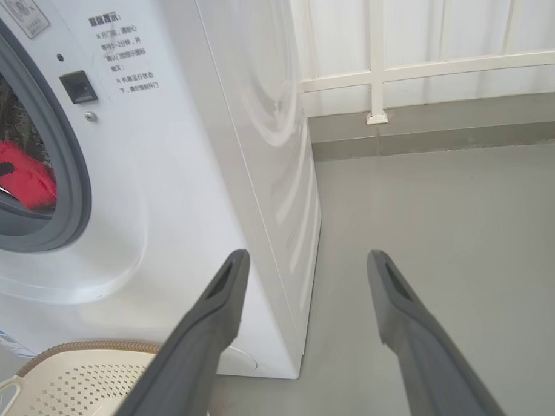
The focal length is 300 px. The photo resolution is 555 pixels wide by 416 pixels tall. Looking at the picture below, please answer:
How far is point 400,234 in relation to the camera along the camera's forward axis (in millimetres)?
667

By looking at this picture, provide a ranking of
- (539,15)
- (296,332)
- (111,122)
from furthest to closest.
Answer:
1. (539,15)
2. (296,332)
3. (111,122)

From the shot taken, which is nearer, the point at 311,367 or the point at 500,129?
the point at 311,367

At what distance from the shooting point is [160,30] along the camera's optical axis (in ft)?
0.599

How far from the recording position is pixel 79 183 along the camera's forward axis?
0.285m

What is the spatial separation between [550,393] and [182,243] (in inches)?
20.02

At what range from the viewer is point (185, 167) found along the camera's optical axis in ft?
0.762

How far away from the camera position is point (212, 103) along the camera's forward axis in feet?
0.744

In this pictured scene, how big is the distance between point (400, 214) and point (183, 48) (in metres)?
0.654

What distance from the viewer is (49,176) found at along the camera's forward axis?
0.408 meters

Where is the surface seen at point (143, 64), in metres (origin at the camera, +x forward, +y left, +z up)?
(0.194, 0.082, 0.088)

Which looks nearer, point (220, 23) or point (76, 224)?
point (220, 23)

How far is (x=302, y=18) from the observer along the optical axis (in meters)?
0.942

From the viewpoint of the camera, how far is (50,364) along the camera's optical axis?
431 millimetres

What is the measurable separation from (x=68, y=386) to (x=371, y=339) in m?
0.491

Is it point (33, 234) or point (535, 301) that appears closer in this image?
point (33, 234)

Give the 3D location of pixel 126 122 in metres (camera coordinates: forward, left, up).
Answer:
(0.221, 0.106, 0.060)

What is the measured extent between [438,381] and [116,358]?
49.8 cm

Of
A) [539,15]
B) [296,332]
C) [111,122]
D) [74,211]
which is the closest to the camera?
[111,122]

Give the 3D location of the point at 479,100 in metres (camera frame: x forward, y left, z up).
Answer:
(1.022, -0.713, 0.383)

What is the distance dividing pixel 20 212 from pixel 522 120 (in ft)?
3.905

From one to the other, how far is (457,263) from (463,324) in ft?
0.472

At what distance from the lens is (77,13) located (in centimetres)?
18.4
